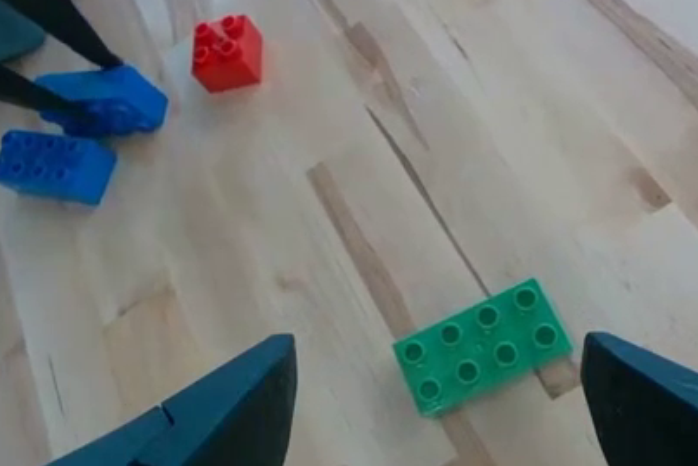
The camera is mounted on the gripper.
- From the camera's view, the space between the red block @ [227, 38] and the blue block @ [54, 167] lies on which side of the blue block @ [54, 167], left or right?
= right
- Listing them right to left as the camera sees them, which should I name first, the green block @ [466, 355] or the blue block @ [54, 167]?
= the green block
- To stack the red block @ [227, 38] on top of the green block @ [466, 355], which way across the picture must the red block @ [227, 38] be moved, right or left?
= right
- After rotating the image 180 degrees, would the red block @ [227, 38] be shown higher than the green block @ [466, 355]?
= no
